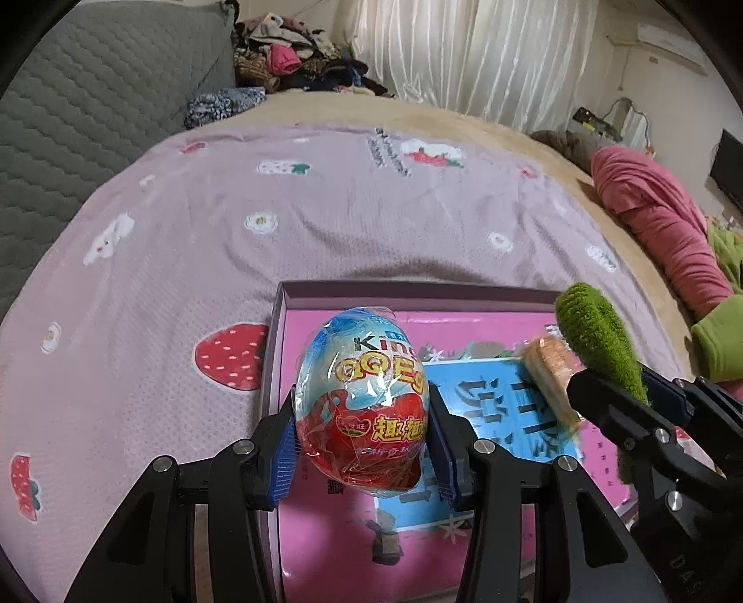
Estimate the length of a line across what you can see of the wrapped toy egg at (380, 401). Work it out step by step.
True span ≈ 4.8 cm
Edges: (293, 401), (428, 401)
Span in the image = 428 - 293 = 135 px
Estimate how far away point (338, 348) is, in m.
0.10
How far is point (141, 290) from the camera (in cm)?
20.7
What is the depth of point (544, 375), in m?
0.19
